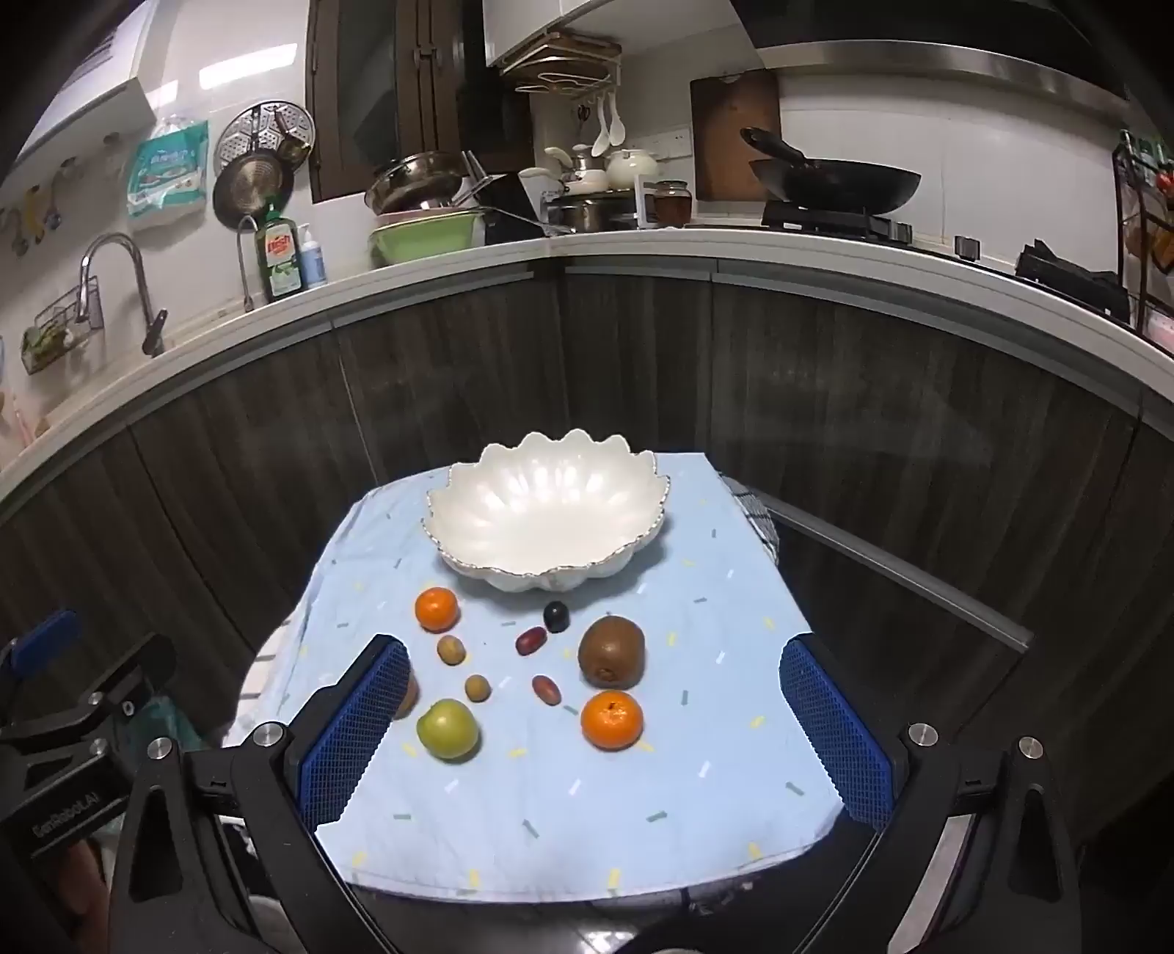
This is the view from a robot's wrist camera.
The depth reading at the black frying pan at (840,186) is 19.1 inches.
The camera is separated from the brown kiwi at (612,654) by 13.8 inches.
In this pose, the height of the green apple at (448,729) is 1.6 inches.
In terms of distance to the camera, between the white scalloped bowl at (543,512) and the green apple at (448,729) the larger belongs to the white scalloped bowl.
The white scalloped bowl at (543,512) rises 2.3 inches from the table.
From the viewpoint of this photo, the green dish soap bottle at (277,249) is 29.4 inches away.
